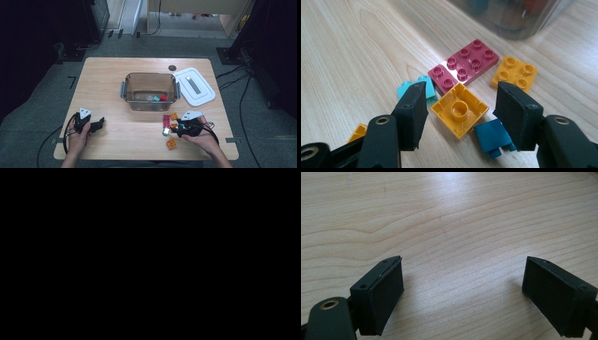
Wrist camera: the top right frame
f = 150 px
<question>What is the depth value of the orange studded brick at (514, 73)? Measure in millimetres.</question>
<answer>about 136 mm</answer>
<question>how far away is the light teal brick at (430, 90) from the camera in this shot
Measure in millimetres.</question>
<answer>about 129 mm</answer>
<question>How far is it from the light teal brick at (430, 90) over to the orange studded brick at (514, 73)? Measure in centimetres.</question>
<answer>about 7.6 cm</answer>
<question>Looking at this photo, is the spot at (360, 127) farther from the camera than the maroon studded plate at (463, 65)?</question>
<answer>nope</answer>
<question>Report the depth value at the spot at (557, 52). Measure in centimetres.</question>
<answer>about 15.1 cm</answer>
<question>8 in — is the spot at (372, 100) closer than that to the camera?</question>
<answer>yep</answer>
